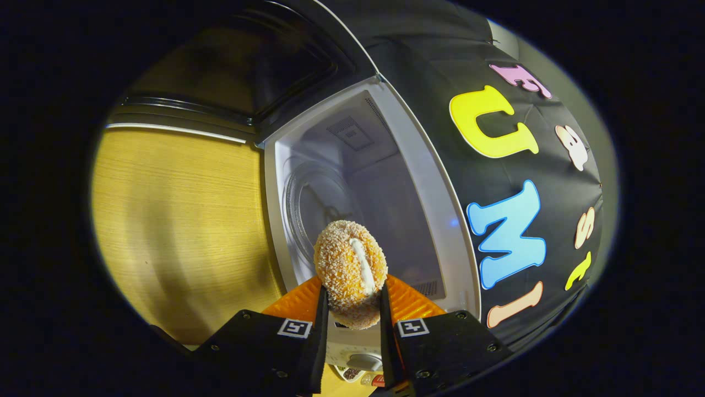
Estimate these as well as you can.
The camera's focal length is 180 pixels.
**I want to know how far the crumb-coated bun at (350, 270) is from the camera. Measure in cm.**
11.5

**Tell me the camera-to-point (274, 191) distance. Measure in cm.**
21.9

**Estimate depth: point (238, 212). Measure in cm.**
19.6

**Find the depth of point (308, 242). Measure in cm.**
22.4

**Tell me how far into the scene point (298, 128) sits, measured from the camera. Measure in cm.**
22.5

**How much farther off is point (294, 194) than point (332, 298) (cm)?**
12.9

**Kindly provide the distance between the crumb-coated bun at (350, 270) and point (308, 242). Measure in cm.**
12.4

